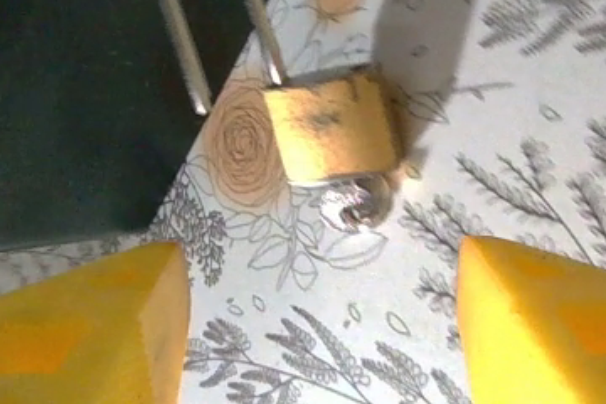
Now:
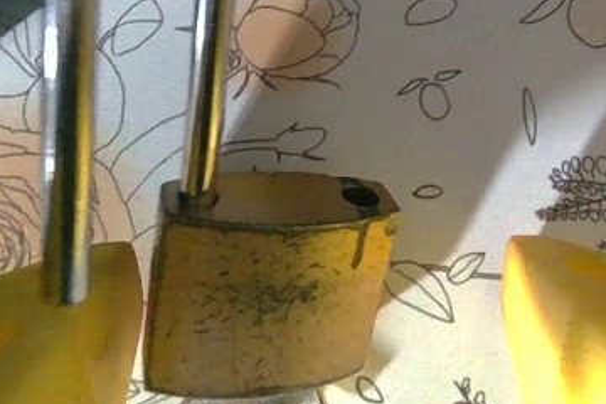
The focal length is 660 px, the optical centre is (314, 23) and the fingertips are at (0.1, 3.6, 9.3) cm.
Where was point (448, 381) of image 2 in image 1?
[452, 159]
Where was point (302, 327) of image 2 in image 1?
[340, 137]
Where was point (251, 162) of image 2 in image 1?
[333, 62]
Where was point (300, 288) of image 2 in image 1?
[329, 115]
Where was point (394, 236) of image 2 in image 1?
[376, 81]
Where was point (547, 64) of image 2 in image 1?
out of view
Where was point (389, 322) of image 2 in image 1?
[420, 132]
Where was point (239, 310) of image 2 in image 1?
[306, 131]
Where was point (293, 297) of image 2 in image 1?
[328, 120]
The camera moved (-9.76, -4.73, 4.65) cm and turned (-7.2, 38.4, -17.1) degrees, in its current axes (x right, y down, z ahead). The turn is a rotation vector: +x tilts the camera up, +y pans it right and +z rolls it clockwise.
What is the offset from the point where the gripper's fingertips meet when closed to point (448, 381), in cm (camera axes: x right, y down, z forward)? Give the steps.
Same point in image 1: (452, 159)
Lens distortion: small
With the camera's turn undone = (452, 159) rotated by (7.2, -38.4, 17.1) degrees = (-48, 48)
Shift in x = -48 - 448 = -496 px
Pixels from centre = -48 - 314 = -362 px
Depth = (focal length * move right - pixels from centre * move ahead) / shift = (660 * (-9.76) - (-362) * 4.65) / (-496) = (-6441.6 - (-1683.3)) / (-496) = -4758.3 / (-496) = 9.6 cm
Right of the camera = (x - centre x) * depth / focal length = (448 - 314) * 9.6 / 660 = 1.9 cm
Down from the camera = (y - centre y) * depth / focal length = (381 - 23) * 9.6 / 660 = 5.2 cm
Offset = (right, down, depth) - fingertips = (1.9, 5.2, 9.6) - (0.1, 3.6, 9.3) = (1.8, 1.6, 0.3) cm
Between the fingers? maybe
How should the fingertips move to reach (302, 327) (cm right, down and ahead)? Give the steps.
Same point in image 1: (340, 137)
Lens distortion: small
With the camera's turn undone = (340, 137) rotated by (7.2, -38.4, 17.1) degrees = (-191, -7)
Shift in x = -191 - 302 = -493 px
Pixels from centre = -191 - 314 = -505 px
Depth = (focal length * move right - pixels from centre * move ahead) / shift = (660 * (-9.76) - (-505) * 4.65) / (-493) = (-6441.6 - (-2348.25)) / (-493) = -4093.35 / (-493) = 8.3 cm
Right of the camera = (x - centre x) * depth / focal length = (302 - 314) * 8.3 / 660 = -0.2 cm
Down from the camera = (y - centre y) * depth / focal length = (327 - 23) * 8.3 / 660 = 3.8 cm
Offset = (right, down, depth) - fingertips = (-0.2, 3.8, 8.3) - (0.1, 3.6, 9.3) = (-0.3, 0.2, -1.0) cm
Between the fingers? yes
